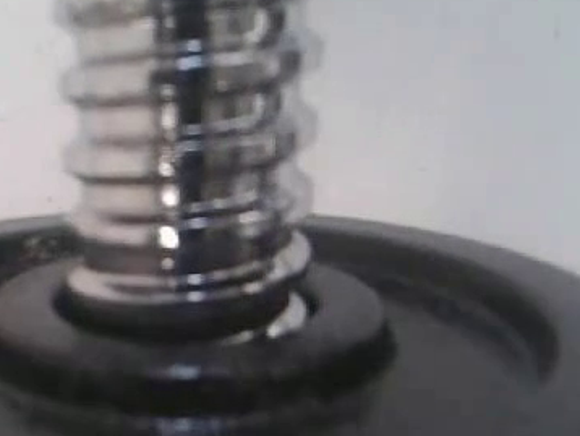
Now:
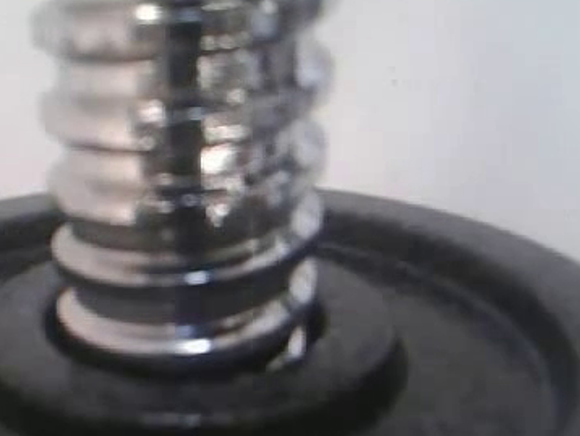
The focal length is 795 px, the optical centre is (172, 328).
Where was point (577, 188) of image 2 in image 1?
out of view
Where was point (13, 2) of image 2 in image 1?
out of view
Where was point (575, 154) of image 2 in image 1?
out of view
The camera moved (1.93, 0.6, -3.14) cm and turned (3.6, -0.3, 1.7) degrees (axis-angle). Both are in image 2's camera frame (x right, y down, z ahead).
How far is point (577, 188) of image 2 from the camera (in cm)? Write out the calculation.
Match in image 1: out of view, so can't triangulate
Depth: about 18.9 cm
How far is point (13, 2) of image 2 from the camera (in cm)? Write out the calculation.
Match in image 1: out of view, so can't triangulate
Depth: about 18.7 cm
